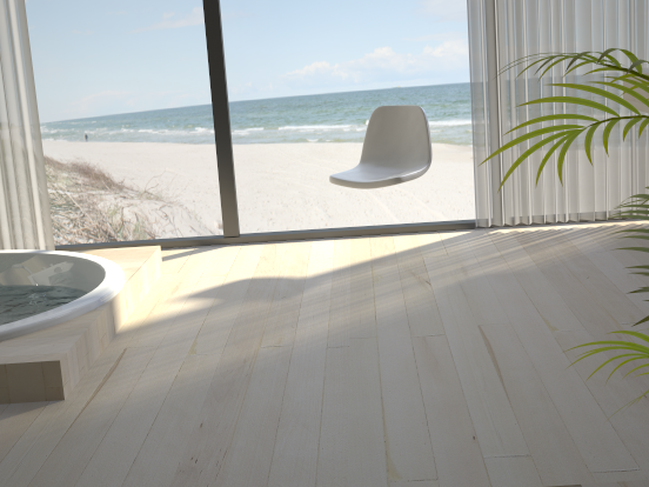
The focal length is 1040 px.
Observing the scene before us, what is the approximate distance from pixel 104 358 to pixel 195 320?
1.55 ft

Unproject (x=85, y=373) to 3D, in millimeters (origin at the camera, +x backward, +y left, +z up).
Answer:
(-3425, 770, -419)

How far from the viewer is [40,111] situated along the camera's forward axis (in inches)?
576

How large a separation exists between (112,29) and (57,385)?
12.3m

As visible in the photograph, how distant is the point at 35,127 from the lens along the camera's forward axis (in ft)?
16.8

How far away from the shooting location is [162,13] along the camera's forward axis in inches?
587

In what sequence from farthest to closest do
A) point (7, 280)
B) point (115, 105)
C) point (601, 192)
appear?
point (115, 105) → point (601, 192) → point (7, 280)

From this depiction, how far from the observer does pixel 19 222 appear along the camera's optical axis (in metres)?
5.23

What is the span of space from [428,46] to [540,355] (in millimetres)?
12313

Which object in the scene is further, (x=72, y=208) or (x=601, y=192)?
(x=72, y=208)

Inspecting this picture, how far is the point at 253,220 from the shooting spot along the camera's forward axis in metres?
15.7

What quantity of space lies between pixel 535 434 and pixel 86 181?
1306cm

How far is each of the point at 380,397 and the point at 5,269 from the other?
2.32 metres

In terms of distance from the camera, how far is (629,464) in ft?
7.97

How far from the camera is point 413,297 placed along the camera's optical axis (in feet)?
13.3

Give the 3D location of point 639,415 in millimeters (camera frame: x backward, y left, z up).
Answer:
(-2708, -831, -455)

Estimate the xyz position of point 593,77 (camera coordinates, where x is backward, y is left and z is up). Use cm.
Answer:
(-501, -131, 81)

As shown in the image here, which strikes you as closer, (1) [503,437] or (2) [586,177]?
(1) [503,437]

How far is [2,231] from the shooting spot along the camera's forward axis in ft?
17.1

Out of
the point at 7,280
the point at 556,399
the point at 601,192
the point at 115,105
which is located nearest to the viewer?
the point at 556,399

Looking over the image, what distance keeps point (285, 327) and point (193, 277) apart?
39.5 inches

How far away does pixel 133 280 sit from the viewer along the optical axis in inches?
165
